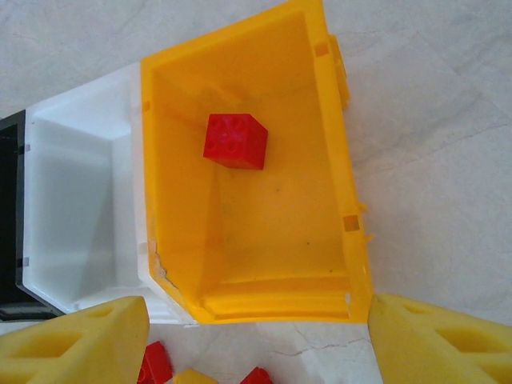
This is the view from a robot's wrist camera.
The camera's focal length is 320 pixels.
The straight-line distance between the gripper tips and the red lego at x=235, y=144 is 14.0 cm.
The orange-yellow plastic bin at x=251, y=246 sits 15.0 cm from the gripper's fingertips.
